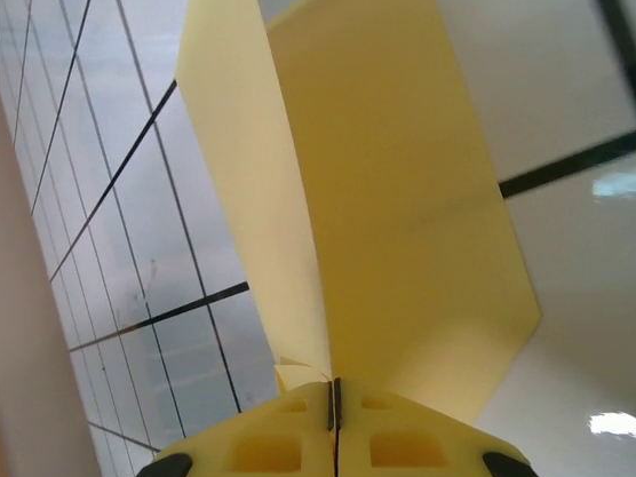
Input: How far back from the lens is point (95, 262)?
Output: 0.402 meters
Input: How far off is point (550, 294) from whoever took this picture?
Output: 0.093 meters
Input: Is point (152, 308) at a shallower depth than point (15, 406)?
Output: yes
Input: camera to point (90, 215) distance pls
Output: 0.380 meters
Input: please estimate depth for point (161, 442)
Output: 0.348 meters
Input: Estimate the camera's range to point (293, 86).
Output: 0.144 meters
